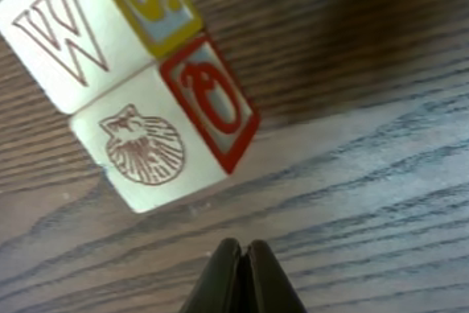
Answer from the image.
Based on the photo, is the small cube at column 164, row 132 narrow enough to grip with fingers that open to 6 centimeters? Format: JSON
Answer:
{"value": true}
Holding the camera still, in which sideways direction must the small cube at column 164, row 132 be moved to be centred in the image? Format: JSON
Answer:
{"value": "right"}
